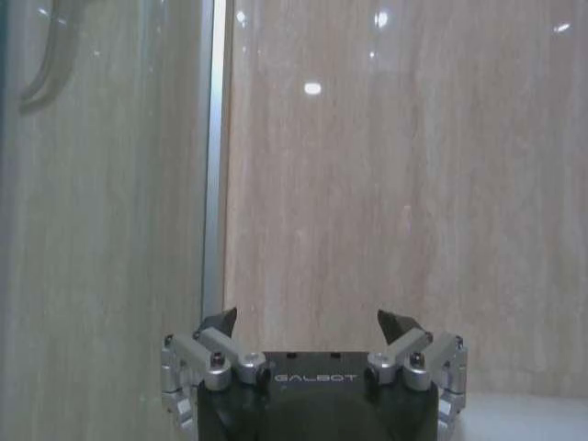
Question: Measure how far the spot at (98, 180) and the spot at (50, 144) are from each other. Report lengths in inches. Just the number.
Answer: 4.5

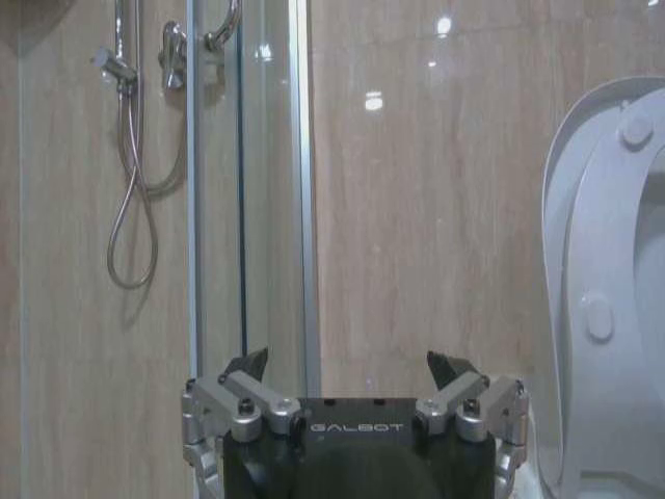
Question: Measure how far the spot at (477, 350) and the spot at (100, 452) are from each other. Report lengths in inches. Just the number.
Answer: 39.9

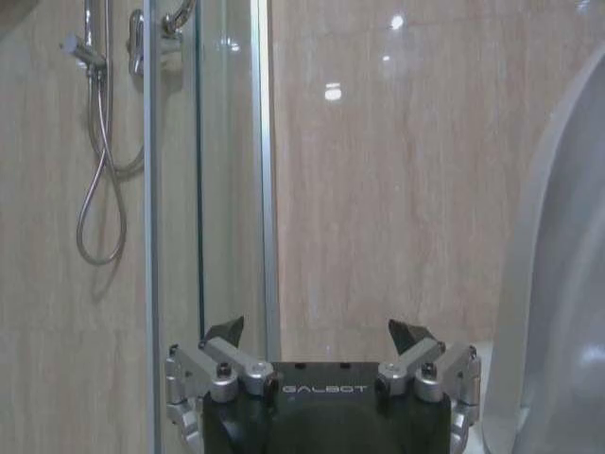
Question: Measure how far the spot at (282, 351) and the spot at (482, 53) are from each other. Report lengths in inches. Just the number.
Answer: 31.1

